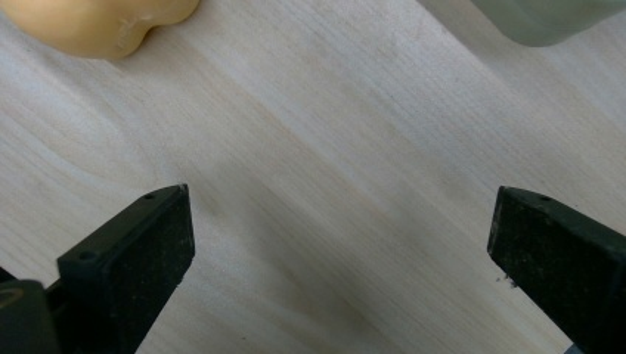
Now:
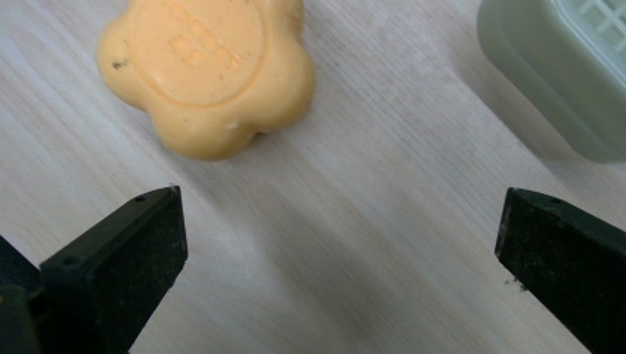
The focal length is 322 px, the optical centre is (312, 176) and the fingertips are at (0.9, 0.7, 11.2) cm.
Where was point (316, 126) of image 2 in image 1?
[219, 24]
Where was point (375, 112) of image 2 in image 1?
[283, 4]
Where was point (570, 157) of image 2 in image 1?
[499, 41]
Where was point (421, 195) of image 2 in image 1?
[342, 94]
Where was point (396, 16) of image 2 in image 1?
out of view
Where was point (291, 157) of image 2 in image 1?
[195, 61]
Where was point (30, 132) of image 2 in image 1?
out of view
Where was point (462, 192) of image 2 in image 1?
[386, 88]
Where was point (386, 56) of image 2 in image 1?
out of view
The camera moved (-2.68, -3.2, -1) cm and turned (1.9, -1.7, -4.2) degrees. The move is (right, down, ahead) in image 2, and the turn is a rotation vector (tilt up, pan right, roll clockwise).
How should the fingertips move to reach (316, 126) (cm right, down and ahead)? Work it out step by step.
In image 1: (219, 24)
Lens distortion: small
Without the rotation = (219, 24) rotated by (-1.9, 1.7, 4.2) degrees = (241, 32)
Disparity in y = 32 - 126 = -94 px
Pixels from centre = 32 - 176 = -144 px
Depth = (focal length * move down - pixels from centre * move ahead) / disparity = (322 * (-3.2) - (-144) * (-1)) / (-94) = (-1030.4 - 144) / (-94) = -1174.4 / (-94) = 12.5 cm
Right of the camera = (x - centre x) * depth / focal length = (316 - 312) * 12.5 / 322 = 0.2 cm
Down from the camera = (y - centre y) * depth / focal length = (126 - 176) * 12.5 / 322 = -1.9 cm
Offset = (right, down, depth) - fingertips = (0.2, -1.9, 12.5) - (0.9, 0.7, 11.2) = (-0.7, -2.6, 1.3) cm
If I closed now, would that point be between the fingertips? no
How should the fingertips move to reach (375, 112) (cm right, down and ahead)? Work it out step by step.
In image 1: (283, 4)
Lens distortion: small
Without the rotation = (283, 4) rotated by (-1.9, 1.7, 4.2) degrees = (305, 16)
Disparity in y = 16 - 112 = -96 px
Pixels from centre = 16 - 176 = -160 px
Depth = (focal length * move down - pixels from centre * move ahead) / disparity = (322 * (-3.2) - (-160) * (-1)) / (-96) = (-1030.4 - 160) / (-96) = -1190.4 / (-96) = 12.4 cm
Right of the camera = (x - centre x) * depth / focal length = (375 - 312) * 12.4 / 322 = 2.4 cm
Down from the camera = (y - centre y) * depth / focal length = (112 - 176) * 12.4 / 322 = -2.5 cm
Offset = (right, down, depth) - fingertips = (2.4, -2.5, 12.4) - (0.9, 0.7, 11.2) = (1.5, -3.2, 1.2) cm
If I closed now, would that point be between the fingertips? no
